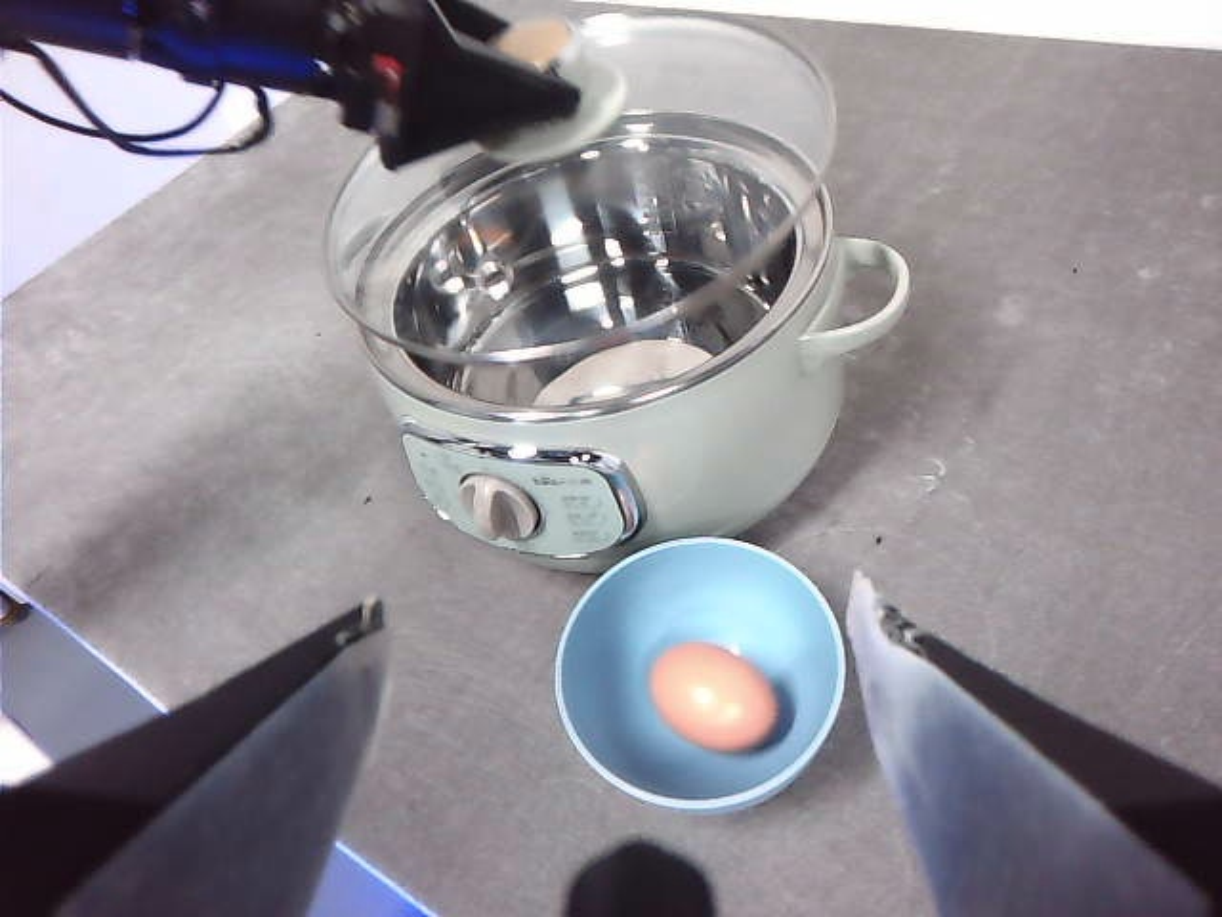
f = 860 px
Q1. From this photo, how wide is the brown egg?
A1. ~4.2 cm.

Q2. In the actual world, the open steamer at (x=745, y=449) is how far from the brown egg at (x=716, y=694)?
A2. ~10.7 cm.

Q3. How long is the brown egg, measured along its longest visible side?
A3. ~5.9 cm.

